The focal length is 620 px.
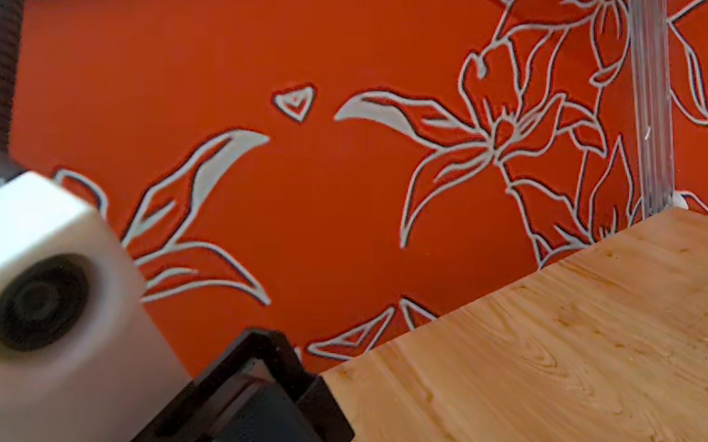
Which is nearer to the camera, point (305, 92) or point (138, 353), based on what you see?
point (138, 353)

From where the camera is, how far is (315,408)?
0.201m

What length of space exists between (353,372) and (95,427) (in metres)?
0.503

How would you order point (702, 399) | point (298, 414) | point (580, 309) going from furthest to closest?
point (580, 309)
point (702, 399)
point (298, 414)

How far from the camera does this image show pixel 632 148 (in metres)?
0.831

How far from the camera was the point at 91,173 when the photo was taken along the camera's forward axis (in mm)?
614

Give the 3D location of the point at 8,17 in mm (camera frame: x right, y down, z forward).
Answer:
(-79, -46, 162)

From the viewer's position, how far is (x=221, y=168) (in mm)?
649

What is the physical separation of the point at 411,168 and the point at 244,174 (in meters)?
0.187

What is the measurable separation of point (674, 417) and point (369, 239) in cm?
37.0

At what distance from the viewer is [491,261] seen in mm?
792

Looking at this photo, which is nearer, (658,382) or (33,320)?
(33,320)

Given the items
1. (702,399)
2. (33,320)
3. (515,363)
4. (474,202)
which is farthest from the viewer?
(474,202)

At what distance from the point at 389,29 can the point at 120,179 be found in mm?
300

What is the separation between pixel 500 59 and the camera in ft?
2.375

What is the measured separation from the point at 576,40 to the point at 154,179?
52.0 centimetres

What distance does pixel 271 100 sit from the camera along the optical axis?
2.127ft

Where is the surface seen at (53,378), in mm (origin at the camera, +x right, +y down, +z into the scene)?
(-57, 29, 137)

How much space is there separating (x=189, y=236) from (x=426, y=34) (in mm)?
321

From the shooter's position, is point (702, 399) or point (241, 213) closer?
point (702, 399)

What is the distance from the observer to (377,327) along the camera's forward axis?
2.479ft

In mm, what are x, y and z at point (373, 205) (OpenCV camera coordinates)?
(27, -17, 715)

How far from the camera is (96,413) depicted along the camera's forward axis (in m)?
0.169
